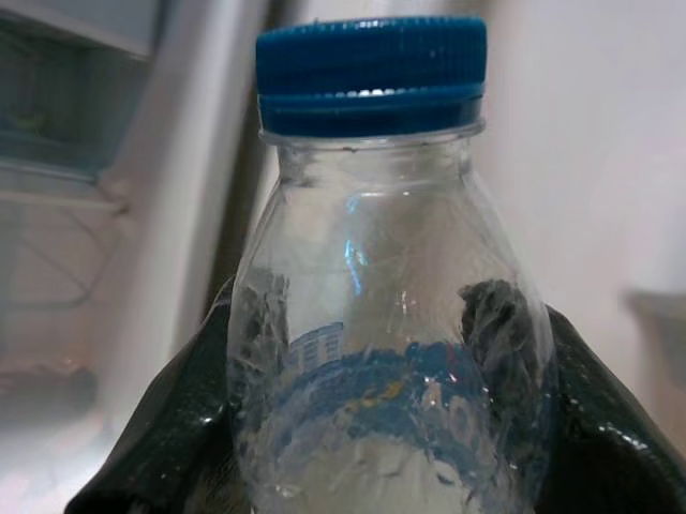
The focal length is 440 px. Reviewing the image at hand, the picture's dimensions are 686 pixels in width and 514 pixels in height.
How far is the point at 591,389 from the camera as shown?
2.49 inches

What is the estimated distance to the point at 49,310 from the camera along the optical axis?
377mm

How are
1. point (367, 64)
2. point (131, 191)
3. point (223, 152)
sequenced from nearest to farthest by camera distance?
point (367, 64) < point (223, 152) < point (131, 191)

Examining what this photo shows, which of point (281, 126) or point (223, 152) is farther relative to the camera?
point (223, 152)

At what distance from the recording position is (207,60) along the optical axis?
225 millimetres

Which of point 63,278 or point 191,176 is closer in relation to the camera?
point 191,176

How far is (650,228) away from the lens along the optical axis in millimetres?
153

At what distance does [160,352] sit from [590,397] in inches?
9.77

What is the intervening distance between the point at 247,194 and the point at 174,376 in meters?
0.169

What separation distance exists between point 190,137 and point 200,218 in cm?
4.6

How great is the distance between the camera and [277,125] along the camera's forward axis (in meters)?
0.065

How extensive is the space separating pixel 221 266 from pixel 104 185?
0.572 feet

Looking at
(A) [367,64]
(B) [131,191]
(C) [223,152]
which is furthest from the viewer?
(B) [131,191]

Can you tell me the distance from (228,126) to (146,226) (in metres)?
0.101

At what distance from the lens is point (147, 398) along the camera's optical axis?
0.206 feet

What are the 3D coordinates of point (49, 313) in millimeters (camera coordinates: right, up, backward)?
(-257, -54, -378)

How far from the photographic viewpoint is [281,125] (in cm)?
6.5

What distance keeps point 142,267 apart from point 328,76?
0.263 metres

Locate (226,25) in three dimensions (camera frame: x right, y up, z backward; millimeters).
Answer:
(-58, 112, -214)

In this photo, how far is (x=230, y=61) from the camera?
0.217 m

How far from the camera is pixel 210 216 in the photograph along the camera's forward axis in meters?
0.233

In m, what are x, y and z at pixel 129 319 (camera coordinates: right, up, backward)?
(-0.149, -0.047, -0.300)
